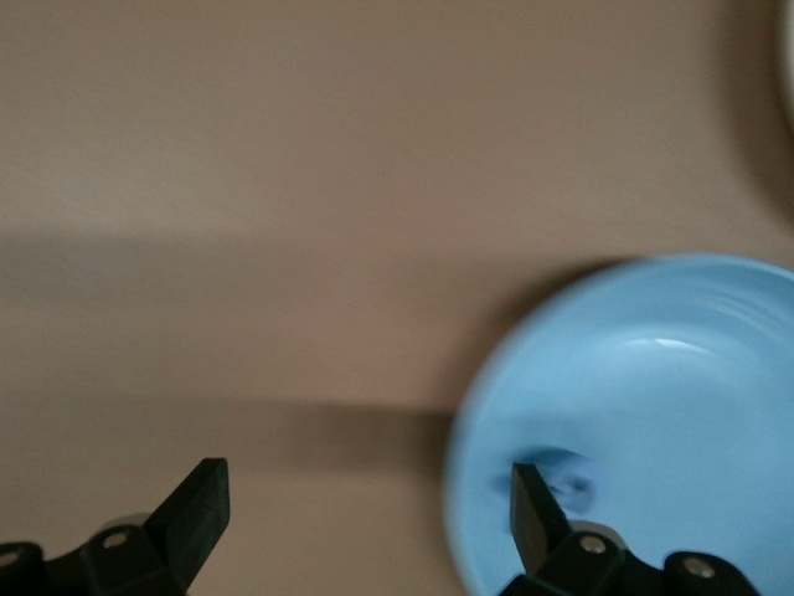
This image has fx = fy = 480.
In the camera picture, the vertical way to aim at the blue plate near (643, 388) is up.
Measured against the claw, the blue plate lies right.
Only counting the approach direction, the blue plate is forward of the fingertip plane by 5.9 cm.
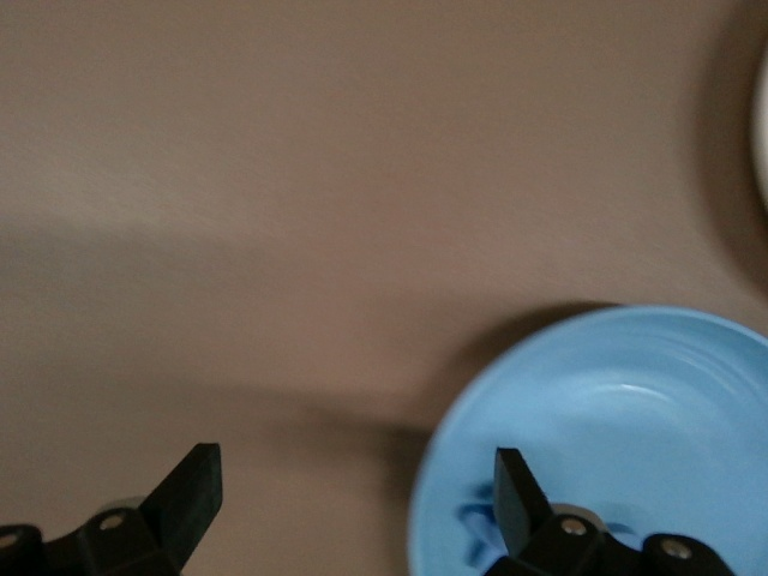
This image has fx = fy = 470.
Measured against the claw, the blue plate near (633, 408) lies right.
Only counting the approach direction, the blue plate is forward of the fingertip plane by 5.6 cm.
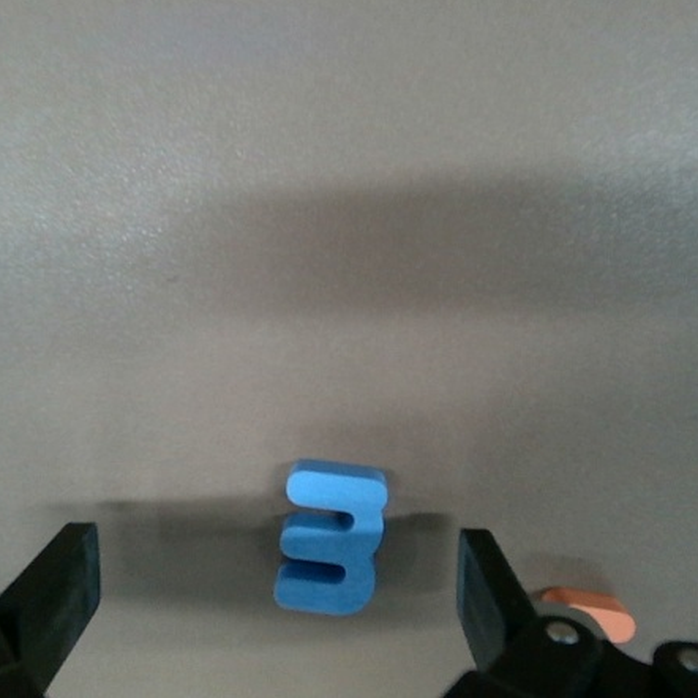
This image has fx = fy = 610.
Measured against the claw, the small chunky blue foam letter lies right.
